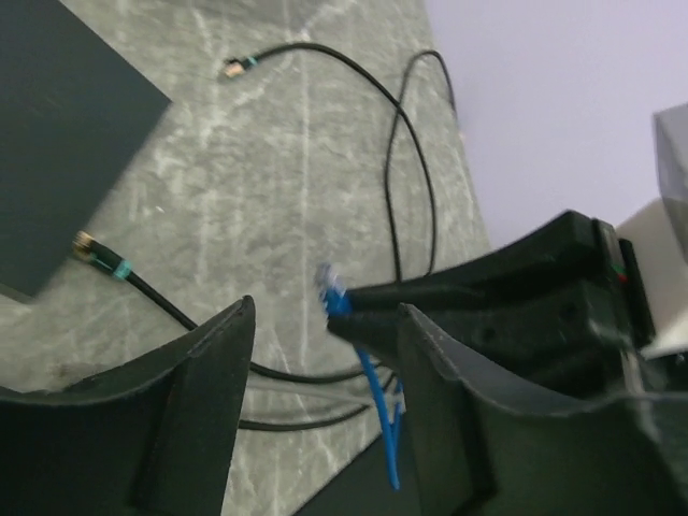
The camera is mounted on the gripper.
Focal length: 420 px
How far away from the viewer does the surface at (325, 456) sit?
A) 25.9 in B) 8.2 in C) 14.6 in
C
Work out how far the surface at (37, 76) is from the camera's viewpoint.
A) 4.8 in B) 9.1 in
B
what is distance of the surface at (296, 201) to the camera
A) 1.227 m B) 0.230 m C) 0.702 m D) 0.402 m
D
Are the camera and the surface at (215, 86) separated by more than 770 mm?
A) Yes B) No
B
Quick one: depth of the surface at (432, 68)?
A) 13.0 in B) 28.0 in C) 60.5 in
B
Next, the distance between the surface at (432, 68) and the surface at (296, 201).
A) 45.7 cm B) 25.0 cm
A
